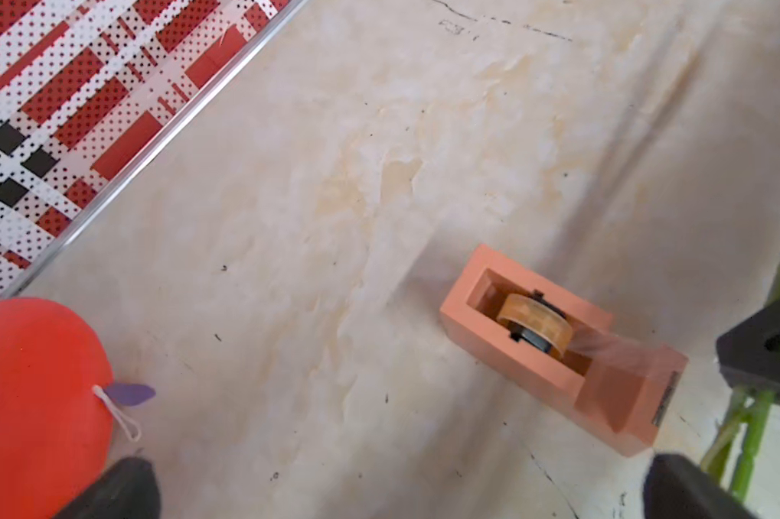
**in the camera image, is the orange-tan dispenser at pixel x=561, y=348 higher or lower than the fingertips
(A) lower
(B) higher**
(B) higher

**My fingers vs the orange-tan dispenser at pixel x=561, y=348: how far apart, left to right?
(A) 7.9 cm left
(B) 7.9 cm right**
(B) 7.9 cm right

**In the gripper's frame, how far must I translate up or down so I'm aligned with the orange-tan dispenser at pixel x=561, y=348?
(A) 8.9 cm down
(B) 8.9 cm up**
(A) 8.9 cm down

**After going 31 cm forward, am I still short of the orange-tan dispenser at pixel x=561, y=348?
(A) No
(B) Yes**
(A) No

